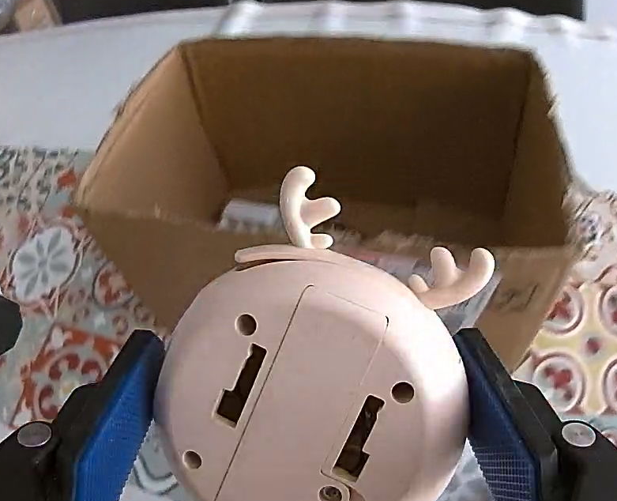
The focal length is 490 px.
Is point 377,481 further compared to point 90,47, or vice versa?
point 90,47

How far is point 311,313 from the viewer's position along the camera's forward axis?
9.4 centimetres

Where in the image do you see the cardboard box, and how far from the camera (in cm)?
[338,107], 31.1 cm

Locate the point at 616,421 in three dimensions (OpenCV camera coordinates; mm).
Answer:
(201, 117, 261)

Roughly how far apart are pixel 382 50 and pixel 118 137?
0.530 ft

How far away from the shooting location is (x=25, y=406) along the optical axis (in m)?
0.33

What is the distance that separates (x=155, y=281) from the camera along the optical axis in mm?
261

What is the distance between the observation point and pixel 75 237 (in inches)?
16.45

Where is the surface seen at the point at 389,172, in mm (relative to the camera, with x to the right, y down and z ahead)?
(59, -56, 350)

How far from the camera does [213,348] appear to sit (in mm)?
98

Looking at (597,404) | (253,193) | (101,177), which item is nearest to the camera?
(101,177)

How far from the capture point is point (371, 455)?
0.304 feet

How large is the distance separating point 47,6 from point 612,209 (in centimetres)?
205.7

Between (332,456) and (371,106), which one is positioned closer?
(332,456)

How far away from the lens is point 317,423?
0.09 m

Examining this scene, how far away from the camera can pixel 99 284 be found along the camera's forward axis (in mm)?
385

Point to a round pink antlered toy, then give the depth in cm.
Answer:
(310, 404), 9.4 cm

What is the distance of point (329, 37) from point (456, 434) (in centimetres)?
24.6

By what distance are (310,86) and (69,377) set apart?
28.1cm
